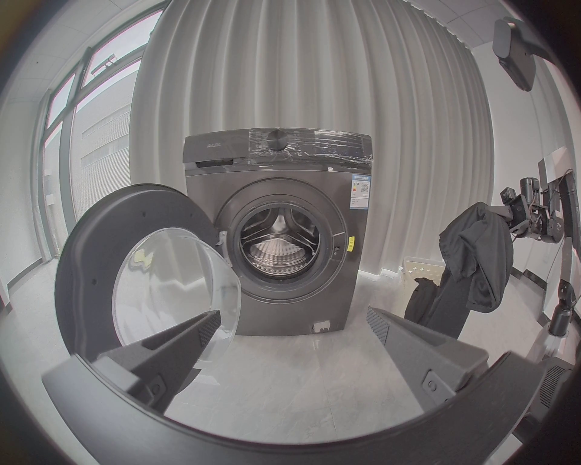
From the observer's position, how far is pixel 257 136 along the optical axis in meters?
0.391

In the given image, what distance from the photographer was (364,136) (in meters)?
0.407

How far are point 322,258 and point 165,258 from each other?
45.2cm

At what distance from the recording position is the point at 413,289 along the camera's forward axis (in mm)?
478

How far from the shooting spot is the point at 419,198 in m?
0.956

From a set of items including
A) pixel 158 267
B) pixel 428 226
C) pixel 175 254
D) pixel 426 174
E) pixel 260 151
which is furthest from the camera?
pixel 428 226

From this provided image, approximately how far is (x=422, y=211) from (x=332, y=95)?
102.7 cm

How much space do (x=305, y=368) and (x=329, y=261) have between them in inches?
17.82

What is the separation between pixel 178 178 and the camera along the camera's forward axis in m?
0.760

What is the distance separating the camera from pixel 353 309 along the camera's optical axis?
0.811 m

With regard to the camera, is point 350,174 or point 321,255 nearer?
point 350,174

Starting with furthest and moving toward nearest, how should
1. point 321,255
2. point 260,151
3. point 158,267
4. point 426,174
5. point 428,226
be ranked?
point 428,226, point 426,174, point 321,255, point 260,151, point 158,267

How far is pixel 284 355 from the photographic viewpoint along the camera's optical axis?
56.8 centimetres

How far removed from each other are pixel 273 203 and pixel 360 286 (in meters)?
0.900

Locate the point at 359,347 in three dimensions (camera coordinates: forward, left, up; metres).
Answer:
(0.578, -0.314, -0.523)

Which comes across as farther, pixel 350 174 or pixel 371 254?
pixel 371 254

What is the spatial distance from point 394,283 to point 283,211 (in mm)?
977

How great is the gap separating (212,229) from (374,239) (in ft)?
3.396

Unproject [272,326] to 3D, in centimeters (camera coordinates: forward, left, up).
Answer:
(62.5, 7.9, -41.2)

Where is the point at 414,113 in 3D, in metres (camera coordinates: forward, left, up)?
(0.714, -0.830, 0.797)

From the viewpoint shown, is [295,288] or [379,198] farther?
[379,198]

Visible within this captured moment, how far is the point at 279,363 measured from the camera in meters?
0.532

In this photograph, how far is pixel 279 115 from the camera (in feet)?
2.573
